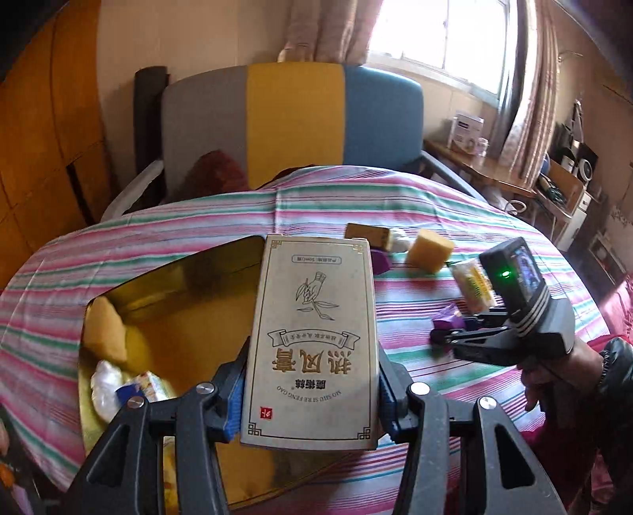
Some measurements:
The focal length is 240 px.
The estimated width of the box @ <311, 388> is two inches.
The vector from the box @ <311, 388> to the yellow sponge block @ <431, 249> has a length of thirteen inches.
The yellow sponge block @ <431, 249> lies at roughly fourteen inches from the camera.
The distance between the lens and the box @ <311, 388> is three inches.
